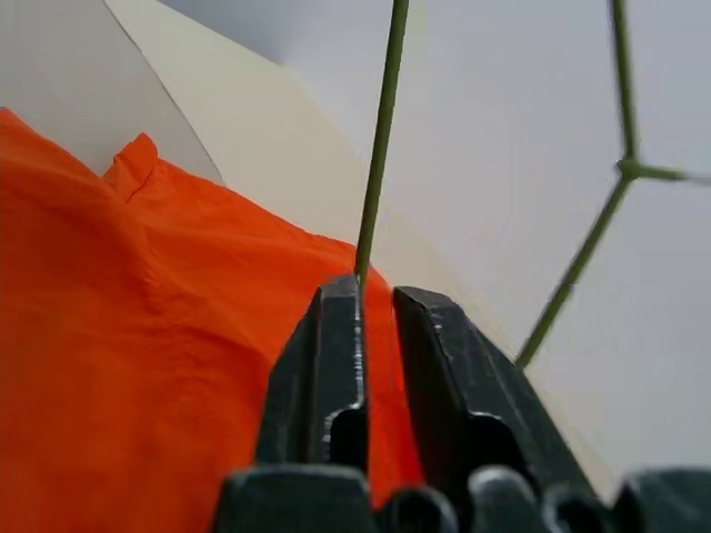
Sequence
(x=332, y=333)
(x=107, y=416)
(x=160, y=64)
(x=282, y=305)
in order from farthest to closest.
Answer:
(x=160, y=64) > (x=282, y=305) > (x=107, y=416) > (x=332, y=333)

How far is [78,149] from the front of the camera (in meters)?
0.276

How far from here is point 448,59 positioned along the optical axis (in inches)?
24.19

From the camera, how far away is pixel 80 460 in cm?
14.7

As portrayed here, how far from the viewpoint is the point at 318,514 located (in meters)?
0.046

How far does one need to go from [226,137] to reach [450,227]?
344mm

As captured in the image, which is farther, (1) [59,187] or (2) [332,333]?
(1) [59,187]

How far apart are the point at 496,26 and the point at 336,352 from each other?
63.9 cm

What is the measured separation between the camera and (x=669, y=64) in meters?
0.479

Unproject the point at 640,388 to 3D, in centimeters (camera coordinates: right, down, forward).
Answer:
(36.6, 15.5, 54.8)

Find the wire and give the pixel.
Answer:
[383,123]

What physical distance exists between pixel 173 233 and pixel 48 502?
14.3 cm

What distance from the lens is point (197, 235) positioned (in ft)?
0.837

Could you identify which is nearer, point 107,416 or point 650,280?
point 107,416

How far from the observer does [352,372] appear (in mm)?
64

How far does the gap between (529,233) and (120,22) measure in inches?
20.83

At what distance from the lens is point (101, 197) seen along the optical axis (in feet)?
0.666

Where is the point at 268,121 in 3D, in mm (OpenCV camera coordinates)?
(-98, -171, 520)
